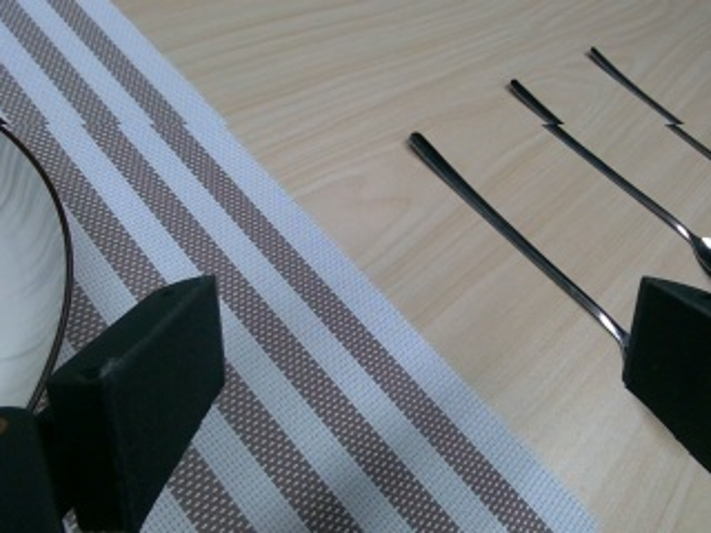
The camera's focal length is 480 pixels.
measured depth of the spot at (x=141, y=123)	209 millimetres
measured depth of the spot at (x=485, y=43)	303 millimetres
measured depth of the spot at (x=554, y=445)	169 millimetres
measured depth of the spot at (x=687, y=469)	174 millimetres
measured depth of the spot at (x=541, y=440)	169 millimetres
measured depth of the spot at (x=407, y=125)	244 millimetres
